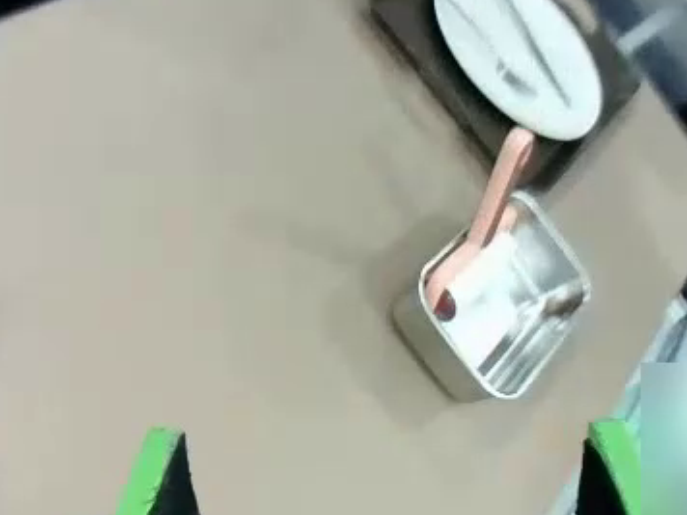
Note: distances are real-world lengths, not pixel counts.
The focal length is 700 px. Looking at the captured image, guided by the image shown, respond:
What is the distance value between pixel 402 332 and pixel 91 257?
0.817ft

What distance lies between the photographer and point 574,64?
84.0 cm

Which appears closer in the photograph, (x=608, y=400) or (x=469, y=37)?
(x=608, y=400)

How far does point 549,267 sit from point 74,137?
1.424ft

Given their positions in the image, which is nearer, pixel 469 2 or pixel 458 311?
pixel 458 311

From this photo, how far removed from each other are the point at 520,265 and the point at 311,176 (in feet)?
0.73

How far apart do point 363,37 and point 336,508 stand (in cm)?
45.1

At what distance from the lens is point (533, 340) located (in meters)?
0.61

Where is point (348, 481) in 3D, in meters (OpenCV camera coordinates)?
(0.003, 0.162, 0.492)

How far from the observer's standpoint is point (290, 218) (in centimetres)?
55.5

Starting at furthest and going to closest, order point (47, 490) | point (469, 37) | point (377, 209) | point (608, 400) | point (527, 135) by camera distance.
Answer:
point (469, 37) → point (608, 400) → point (377, 209) → point (527, 135) → point (47, 490)

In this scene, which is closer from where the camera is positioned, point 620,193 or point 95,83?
point 95,83

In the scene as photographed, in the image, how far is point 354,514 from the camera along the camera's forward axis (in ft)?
1.59

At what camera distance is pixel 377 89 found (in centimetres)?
66.2

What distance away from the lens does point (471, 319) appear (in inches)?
23.92

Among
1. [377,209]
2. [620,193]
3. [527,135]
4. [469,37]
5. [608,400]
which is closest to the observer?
[527,135]

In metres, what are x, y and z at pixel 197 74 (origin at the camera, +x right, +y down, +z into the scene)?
(-0.122, -0.152, 0.564)

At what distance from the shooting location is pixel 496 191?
1.672 ft

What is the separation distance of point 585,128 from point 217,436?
1.853 ft

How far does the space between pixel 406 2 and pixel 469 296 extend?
35.8 centimetres

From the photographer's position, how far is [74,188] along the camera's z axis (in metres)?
0.47

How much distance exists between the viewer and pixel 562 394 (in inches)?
24.81

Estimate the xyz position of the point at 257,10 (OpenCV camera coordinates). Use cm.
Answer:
(-8.2, -23.0, 62.5)
